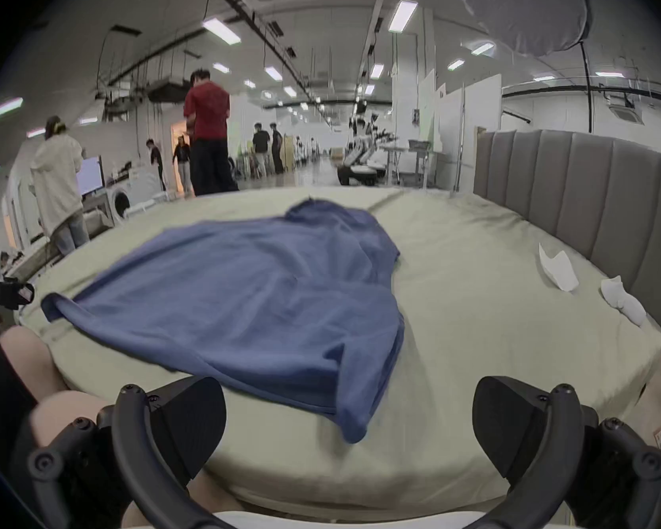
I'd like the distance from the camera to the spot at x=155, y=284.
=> 29.0 centimetres
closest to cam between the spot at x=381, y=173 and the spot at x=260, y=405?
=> the spot at x=260, y=405
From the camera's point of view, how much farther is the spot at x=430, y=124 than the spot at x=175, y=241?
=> 261.4 centimetres
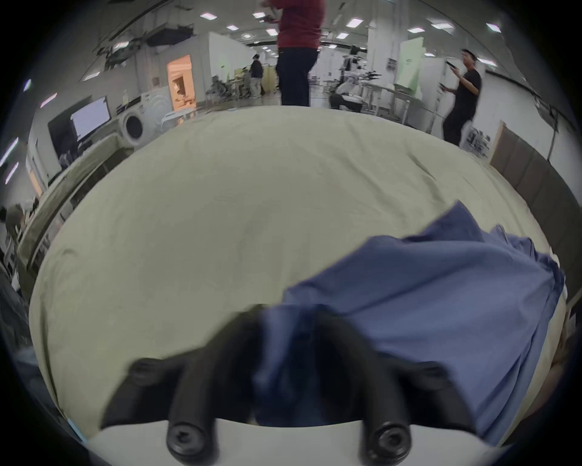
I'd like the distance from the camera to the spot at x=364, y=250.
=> 13.9 centimetres
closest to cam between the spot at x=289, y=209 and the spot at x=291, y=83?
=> the spot at x=289, y=209
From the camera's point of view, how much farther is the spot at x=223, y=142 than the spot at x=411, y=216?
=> 15.4 centimetres
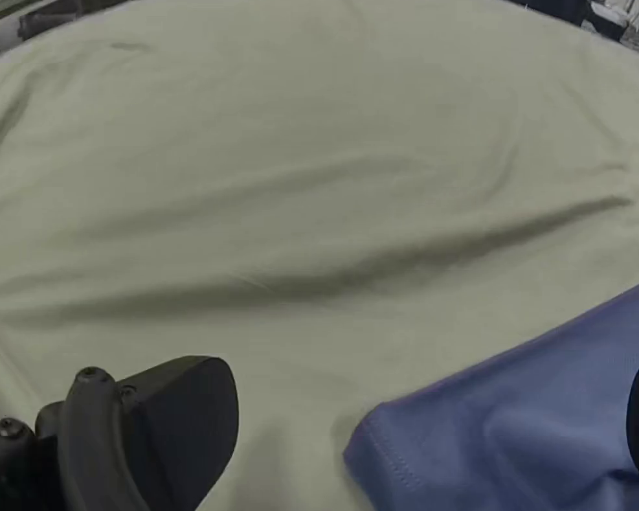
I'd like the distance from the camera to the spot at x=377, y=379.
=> 13.4 centimetres
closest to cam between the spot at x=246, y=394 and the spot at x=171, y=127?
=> the spot at x=246, y=394
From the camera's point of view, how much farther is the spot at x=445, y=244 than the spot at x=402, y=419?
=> 5.4 centimetres
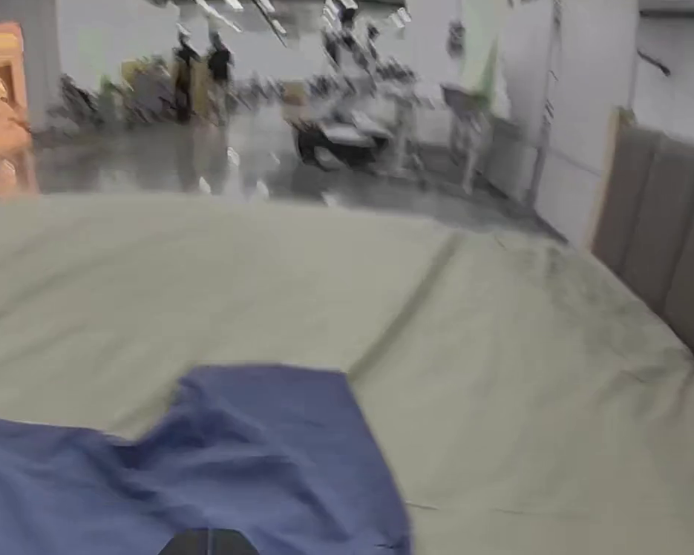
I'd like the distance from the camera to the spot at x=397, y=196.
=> 323.3 centimetres
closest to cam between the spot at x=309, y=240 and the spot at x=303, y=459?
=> the spot at x=303, y=459
